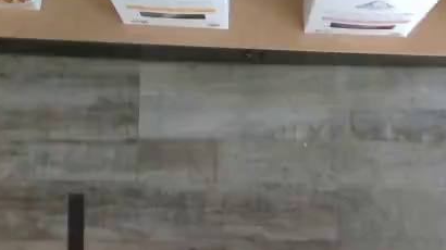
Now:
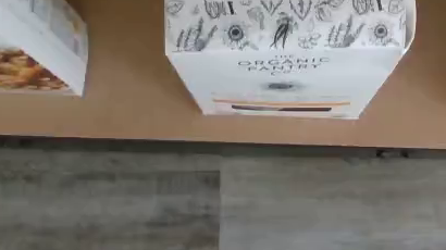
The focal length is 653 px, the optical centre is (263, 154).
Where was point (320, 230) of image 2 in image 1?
[209, 114]
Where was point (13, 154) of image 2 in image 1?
out of view
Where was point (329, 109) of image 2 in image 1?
[204, 16]
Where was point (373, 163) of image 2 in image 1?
[247, 68]
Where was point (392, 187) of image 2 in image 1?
[259, 84]
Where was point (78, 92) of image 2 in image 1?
[37, 7]
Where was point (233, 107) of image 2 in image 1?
[141, 14]
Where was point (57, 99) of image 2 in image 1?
[22, 12]
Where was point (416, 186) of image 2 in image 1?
[276, 84]
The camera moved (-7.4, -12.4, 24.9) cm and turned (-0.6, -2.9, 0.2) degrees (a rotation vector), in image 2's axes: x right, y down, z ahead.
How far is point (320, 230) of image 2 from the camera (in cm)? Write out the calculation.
In image 1: (209, 114)
Lens distortion: small
Corrected for the turn = (209, 114) rotated by (0.6, 2.9, -0.2) degrees = (242, 107)
Disparity in y = 107 − 230 = -123 px
Pixels from centre = 107 − 154 = -47 px
Depth = (focal length × move down − pixels from centre × move ahead) / disparity = (653 × (-12.4) − (-47) × 24.9) / (-123) = (-8097.2 − (-1170.3)) / (-123) = -6926.9 / (-123) = 56.3 cm
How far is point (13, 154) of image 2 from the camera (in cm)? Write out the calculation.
In image 1: out of view, so can't triangulate
Estimated depth ≈ 57.4 cm
